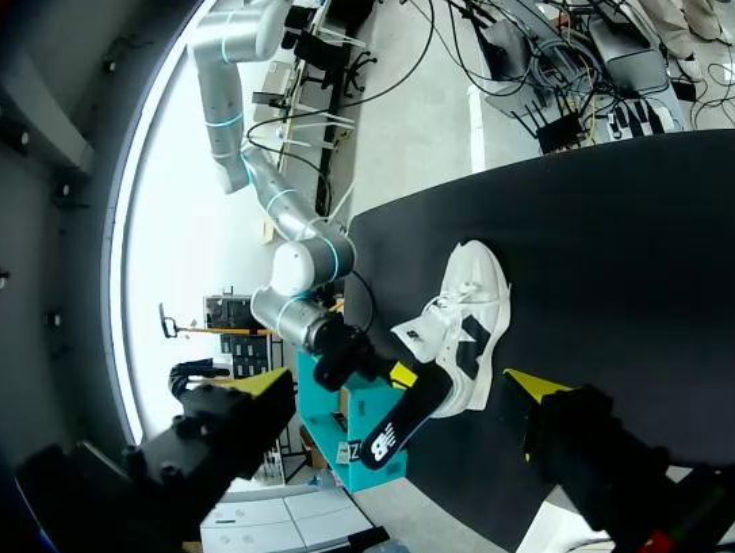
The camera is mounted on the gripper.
Pixel 524,259 or pixel 339,175: which one is farther away from the camera?
Answer:
pixel 339,175
What distance separates the sneaker at 475,294 from the camera in feet? Just the number.
Answer:
1.2
How far from the camera would you say pixel 460,86 is in feet? Just the number.
Answer:
4.9
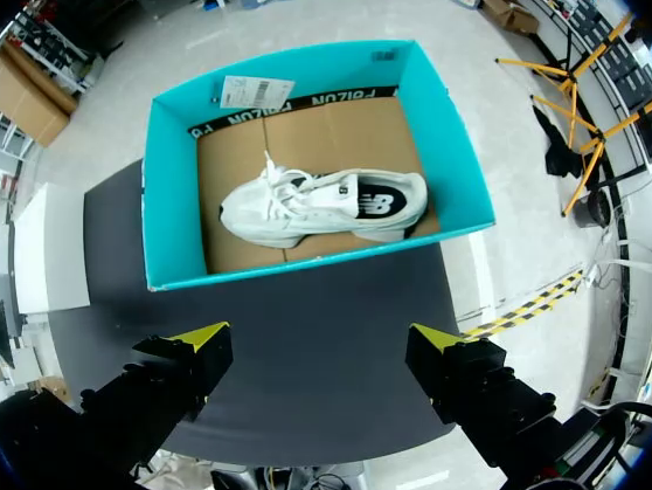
Pixel 257,281 or the teal shoebox at 168,199: which one is farther away from the camera?
Answer:
pixel 257,281
What distance separates pixel 170,336 from the camera in feet? Just the number.
Answer:
1.3
How far from the camera would you say pixel 293,292 is in feet? Just the number.
Answer:
1.3
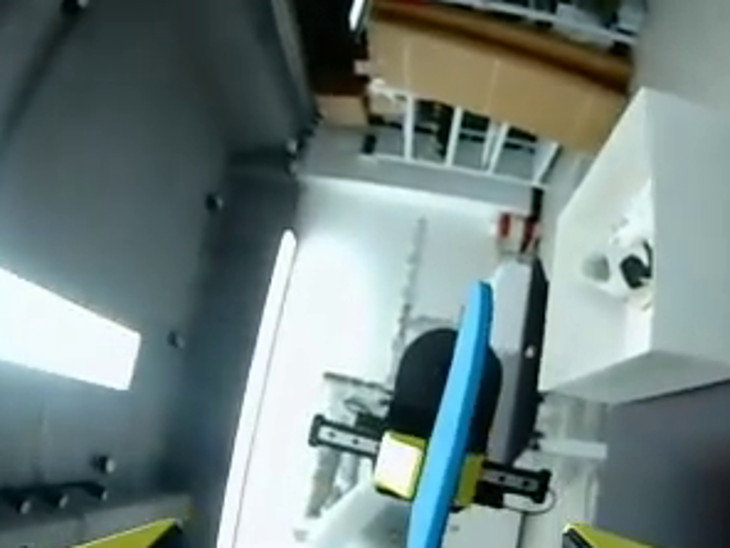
Pixel 65,181 or pixel 33,95: which one is farther away from the camera?
Answer:
pixel 65,181
What distance separates pixel 225,30 from the camera in feet? Just the number.
Answer:
12.6
How far from the camera would you say pixel 329,267 is in feet? Just the number.
Answer:
16.6
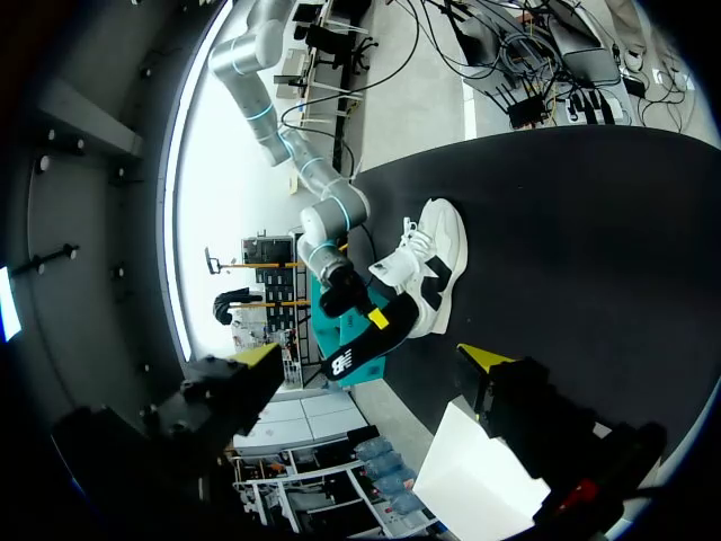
Pixel 194,156 or pixel 446,162: which one is farther away from the camera?
Answer:
pixel 194,156
What distance separates the shoe at 434,265 from the camera in feet? Just the number.
Answer:
1.4
How far from the camera would you say pixel 389,391 is in feet? Just the number.
Answer:
7.4
